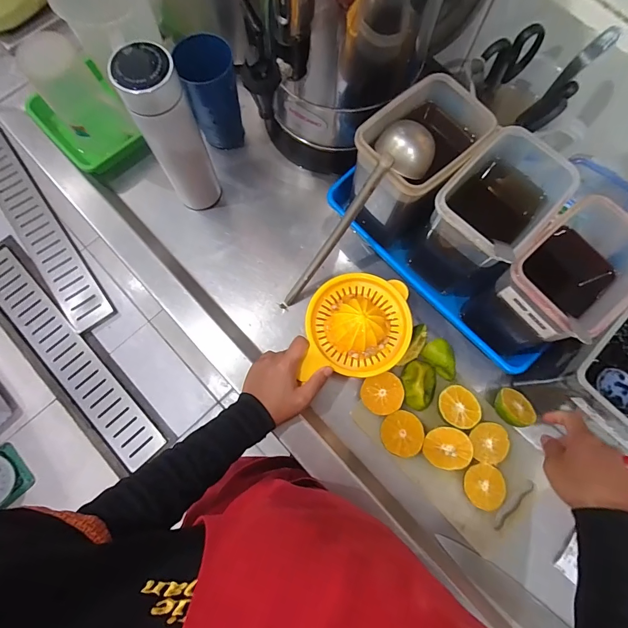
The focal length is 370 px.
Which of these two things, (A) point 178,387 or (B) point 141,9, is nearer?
(B) point 141,9

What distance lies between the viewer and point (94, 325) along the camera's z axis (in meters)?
1.268

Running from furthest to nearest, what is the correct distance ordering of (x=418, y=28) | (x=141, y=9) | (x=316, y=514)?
(x=141, y=9) → (x=418, y=28) → (x=316, y=514)

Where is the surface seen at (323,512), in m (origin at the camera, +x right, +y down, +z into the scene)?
(0.008, 0.168, 0.314)

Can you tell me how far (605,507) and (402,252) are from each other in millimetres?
370

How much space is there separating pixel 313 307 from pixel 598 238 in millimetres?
393

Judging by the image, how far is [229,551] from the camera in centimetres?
22.7

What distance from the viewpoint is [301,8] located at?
364 millimetres

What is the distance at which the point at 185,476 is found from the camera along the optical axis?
38.1cm

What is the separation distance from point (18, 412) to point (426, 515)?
1.331m

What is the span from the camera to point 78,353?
127.5 cm

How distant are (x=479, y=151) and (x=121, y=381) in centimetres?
127.4

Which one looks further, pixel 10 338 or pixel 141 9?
pixel 10 338

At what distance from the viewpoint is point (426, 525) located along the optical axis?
47.4 cm

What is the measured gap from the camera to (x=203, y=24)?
564 millimetres

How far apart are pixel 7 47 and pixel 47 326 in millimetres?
949

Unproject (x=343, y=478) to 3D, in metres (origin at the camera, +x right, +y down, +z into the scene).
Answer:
(0.038, 0.210, 0.472)

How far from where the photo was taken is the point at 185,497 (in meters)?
0.375

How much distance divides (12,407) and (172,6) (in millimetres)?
1299

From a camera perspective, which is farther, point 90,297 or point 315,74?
point 90,297

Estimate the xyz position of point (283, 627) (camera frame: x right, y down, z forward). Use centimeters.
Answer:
(-1.5, 15.6, 18.5)

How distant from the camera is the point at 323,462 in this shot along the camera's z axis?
0.476m

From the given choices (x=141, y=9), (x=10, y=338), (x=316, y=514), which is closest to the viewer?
(x=316, y=514)
